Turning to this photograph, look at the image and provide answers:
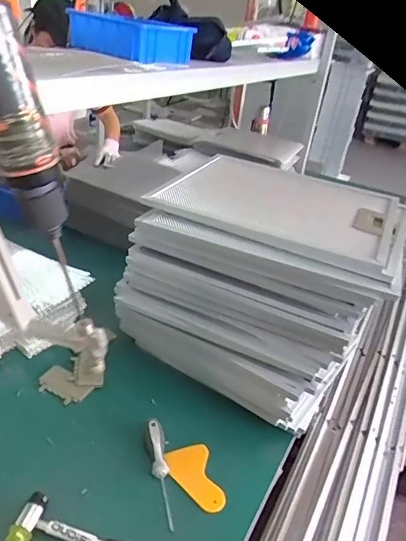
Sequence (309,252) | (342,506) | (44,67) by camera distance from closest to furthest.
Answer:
(309,252), (44,67), (342,506)

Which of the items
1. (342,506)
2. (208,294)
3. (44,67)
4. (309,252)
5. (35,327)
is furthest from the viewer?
(342,506)

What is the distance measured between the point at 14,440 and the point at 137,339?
25.9 centimetres

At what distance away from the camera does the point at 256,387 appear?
0.65 meters

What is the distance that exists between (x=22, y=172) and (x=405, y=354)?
1.10 metres

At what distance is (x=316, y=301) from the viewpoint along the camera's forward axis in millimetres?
553

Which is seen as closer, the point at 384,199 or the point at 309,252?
the point at 309,252

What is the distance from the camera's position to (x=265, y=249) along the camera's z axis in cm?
56.0

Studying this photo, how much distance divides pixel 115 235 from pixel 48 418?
494mm

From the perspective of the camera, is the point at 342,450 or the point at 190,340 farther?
the point at 342,450

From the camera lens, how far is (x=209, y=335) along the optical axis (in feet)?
2.13

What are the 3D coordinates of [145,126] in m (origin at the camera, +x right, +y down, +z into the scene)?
(-0.248, -0.625, 1.871)

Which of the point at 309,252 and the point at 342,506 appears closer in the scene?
the point at 309,252

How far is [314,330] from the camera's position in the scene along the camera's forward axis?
55.4 centimetres

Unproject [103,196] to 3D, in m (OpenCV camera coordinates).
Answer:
(-0.230, -0.171, 1.001)

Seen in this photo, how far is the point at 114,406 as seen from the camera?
70.3cm

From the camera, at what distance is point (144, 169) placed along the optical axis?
1.34 m

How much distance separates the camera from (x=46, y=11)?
4.930 feet

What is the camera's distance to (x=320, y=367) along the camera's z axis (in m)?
0.58

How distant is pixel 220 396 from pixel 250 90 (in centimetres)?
145.3

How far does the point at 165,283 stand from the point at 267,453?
12.11 inches

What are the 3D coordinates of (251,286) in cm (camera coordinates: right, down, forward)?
(6.4, 2.1, 58.1)

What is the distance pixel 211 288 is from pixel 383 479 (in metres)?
0.60
